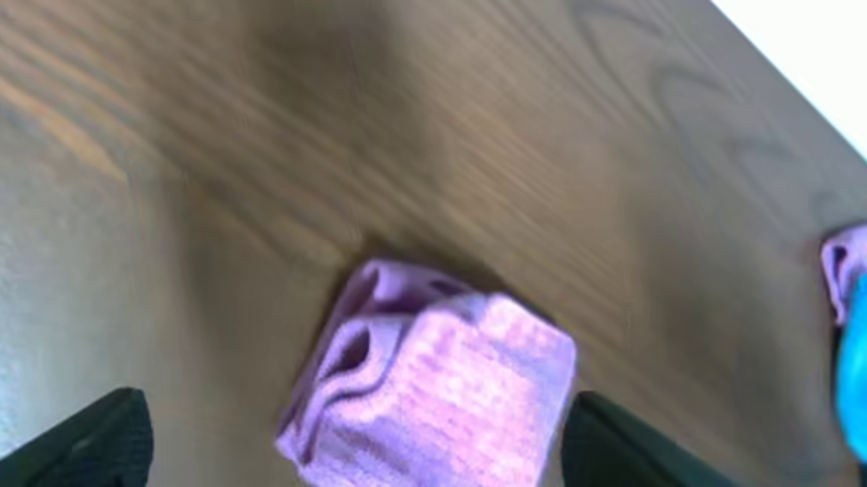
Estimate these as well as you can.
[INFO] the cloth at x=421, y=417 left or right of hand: right
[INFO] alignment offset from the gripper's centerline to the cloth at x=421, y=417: right: 0.035 m and down: 0.135 m
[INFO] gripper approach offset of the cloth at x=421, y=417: 0.133 m
